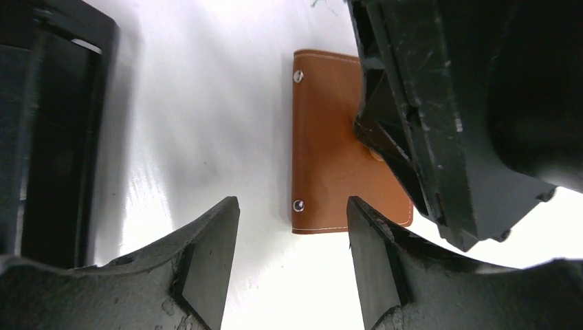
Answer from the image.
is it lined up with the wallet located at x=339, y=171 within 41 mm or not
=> Yes.
